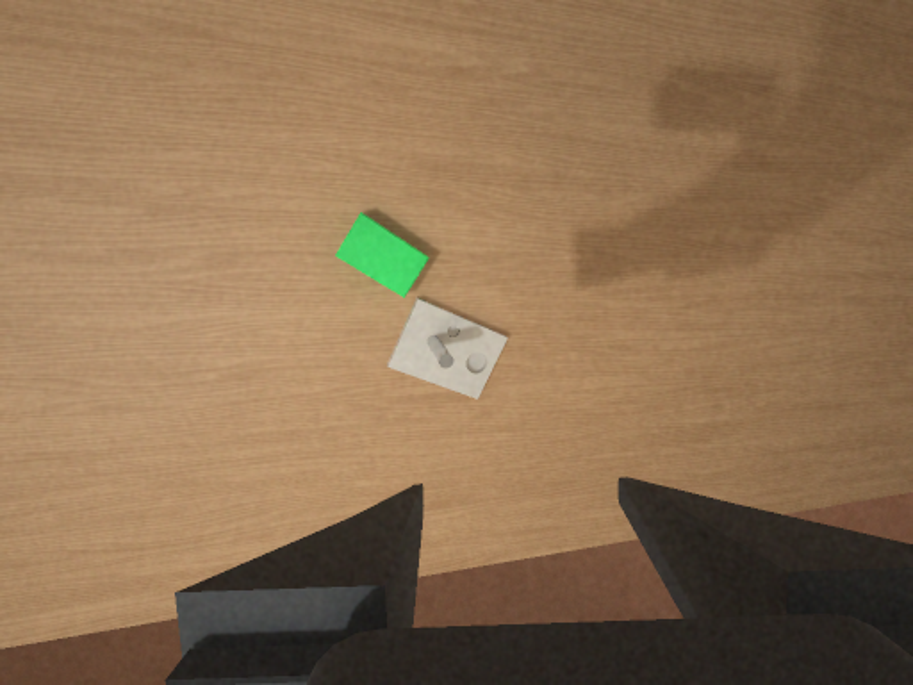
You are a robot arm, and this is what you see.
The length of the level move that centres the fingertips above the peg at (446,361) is 1.7 centimetres.
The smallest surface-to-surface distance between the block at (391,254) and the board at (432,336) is 1.2 centimetres.
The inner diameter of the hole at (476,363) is 2.0 centimetres.
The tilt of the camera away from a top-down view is 21°.
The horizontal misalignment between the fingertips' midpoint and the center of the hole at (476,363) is 6.3 centimetres.
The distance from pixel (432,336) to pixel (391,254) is 7.6 centimetres.
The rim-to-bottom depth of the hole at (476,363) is 0.7 centimetres.
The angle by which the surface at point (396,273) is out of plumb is 90°.
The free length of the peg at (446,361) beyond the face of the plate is 5.5 centimetres.
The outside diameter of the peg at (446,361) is 1.1 centimetres.
